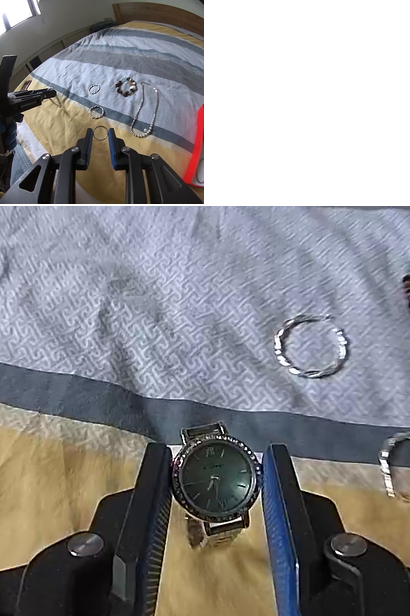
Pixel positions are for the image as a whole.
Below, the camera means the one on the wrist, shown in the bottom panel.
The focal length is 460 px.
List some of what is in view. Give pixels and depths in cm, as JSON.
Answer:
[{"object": "silver watch", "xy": [216, 484], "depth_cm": 11.9}]

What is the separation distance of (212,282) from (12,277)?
123 millimetres

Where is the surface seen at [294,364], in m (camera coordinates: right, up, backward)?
(0.047, 0.024, -0.240)

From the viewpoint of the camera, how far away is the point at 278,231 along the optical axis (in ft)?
0.953

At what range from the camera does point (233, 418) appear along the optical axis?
22.3cm

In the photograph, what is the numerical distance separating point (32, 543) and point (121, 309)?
0.135 meters

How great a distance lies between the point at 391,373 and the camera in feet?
0.772

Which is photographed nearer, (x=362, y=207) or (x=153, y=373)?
(x=153, y=373)

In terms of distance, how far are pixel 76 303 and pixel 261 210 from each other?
0.149m

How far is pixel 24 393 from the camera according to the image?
0.216 m

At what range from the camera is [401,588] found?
2.79 inches

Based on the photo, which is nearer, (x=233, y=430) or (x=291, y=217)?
(x=233, y=430)

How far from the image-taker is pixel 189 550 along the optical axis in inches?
7.52

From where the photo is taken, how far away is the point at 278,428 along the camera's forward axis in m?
0.222

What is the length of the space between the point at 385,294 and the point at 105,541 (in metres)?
0.238

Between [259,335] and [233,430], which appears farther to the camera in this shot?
[259,335]

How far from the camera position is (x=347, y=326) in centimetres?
24.9

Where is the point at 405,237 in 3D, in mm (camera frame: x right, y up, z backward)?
(143, 119, -289)
